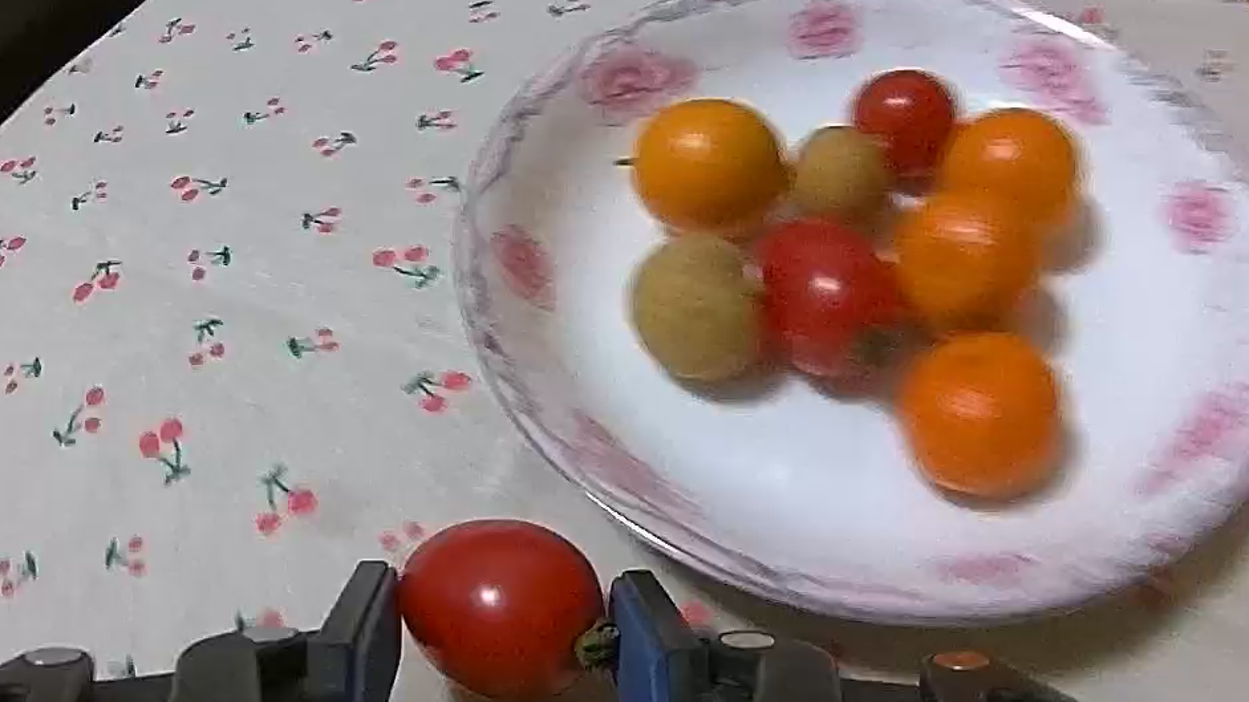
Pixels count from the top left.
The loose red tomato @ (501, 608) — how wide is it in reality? 2.8 cm.
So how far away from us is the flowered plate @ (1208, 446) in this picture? 15.4 cm.
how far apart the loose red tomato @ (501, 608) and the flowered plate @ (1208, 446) 13.9 cm.
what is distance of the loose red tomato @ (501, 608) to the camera 13.4 cm.
